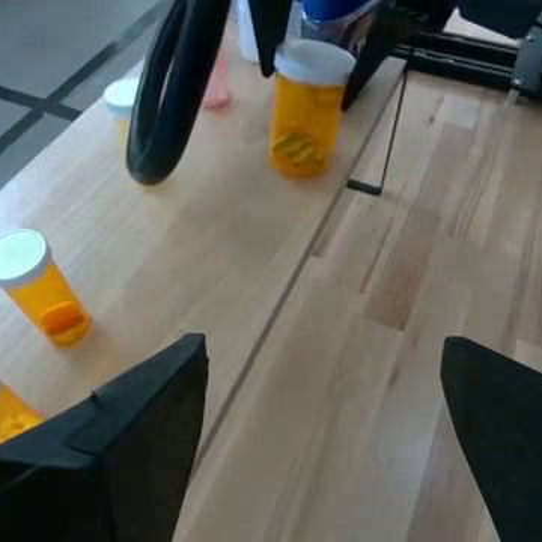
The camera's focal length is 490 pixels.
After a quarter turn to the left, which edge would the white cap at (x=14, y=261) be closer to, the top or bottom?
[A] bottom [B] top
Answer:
A
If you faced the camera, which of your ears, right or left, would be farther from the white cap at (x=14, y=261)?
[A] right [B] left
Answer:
B
